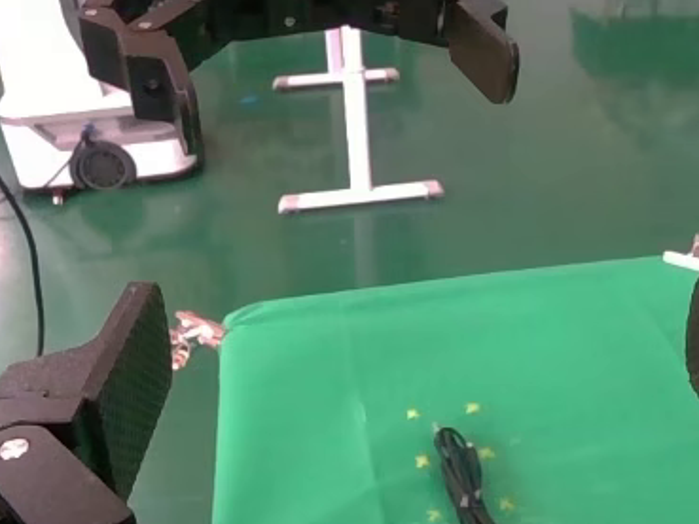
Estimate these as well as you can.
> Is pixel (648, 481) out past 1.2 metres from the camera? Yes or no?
no
